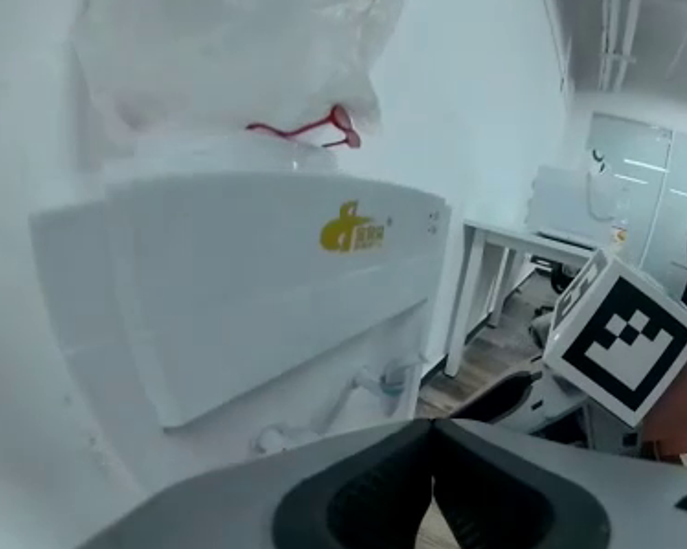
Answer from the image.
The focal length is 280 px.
Depth reading at the dispenser seen at [236, 296]? Roughly is fine. Answer in a sentence. -> The range from the camera to the dispenser seen at [236, 296] is 13 centimeters.
Depth reading at the point at [570, 474]? Roughly is fine. Answer in a sentence. -> The range from the camera to the point at [570, 474] is 4 centimeters.
Depth reading at the point at [561, 346]? Roughly is fine. Answer in a sentence. -> The range from the camera to the point at [561, 346] is 10 centimeters.
Depth reading at the point at [441, 410]? Roughly is fine. Answer in a sentence. -> The range from the camera to the point at [441, 410] is 110 centimeters.
Depth reading at the point at [636, 421]? Roughly is fine. Answer in a sentence. -> The range from the camera to the point at [636, 421] is 8 centimeters.
Depth reading at the point at [243, 346]? Roughly is fine. Answer in a sentence. -> The range from the camera to the point at [243, 346] is 14 centimeters.
What's the z-distance of the point at [498, 421] from the camera? Roughly is fine. Answer in a sentence. -> The distance from the camera to the point at [498, 421] comes out to 14 centimeters.
